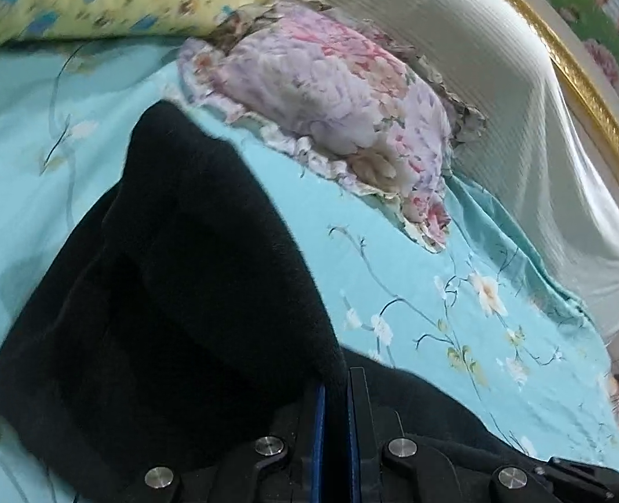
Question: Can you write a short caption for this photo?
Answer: A gripper pinches a piece of black cloth over a bed with flowery bedding.

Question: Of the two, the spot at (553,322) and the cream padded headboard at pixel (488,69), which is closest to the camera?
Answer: The cream padded headboard at pixel (488,69).

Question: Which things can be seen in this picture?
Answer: In view are a black cloth, a gripper, a blue floral sheet, a ruffled floral pillow, a yellow patterned item and a pale headboard with gold trim.

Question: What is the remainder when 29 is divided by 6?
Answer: The remainder is 5, because 6 times 4 is 24.

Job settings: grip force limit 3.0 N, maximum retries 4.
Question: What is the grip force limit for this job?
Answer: 3.0 N

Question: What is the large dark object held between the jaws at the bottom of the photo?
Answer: It is a piece of black fabric, possibly a garment.

